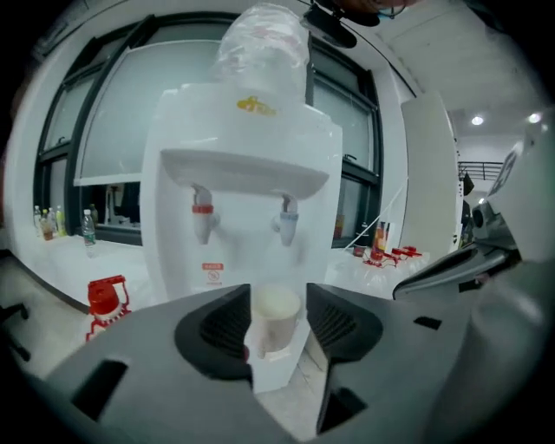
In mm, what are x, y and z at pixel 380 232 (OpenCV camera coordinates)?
(797, 81, 874)

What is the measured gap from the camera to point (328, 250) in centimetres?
21.6

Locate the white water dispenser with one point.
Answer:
(247, 196)

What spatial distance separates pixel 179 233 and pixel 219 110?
0.170m

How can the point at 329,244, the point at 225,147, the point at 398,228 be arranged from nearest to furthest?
the point at 225,147, the point at 329,244, the point at 398,228

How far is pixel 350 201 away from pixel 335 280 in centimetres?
100.0

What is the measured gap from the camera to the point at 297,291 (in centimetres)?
23.1

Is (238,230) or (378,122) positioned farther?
(378,122)

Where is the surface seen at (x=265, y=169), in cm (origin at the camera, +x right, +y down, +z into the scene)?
(-1.6, -7.0, 16.6)

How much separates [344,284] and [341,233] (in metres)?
0.955

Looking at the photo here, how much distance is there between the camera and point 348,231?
1.324 m

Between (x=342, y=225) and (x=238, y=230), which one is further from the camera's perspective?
(x=342, y=225)

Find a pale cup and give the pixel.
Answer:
(274, 318)

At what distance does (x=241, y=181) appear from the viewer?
17.2 centimetres

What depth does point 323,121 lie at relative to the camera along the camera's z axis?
170 mm

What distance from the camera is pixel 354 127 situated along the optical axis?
94.4 cm

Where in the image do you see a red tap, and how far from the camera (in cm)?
(202, 221), 13.2 cm

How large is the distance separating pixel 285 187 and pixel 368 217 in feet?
4.225

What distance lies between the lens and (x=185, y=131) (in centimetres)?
11.9

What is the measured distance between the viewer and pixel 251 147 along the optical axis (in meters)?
0.145
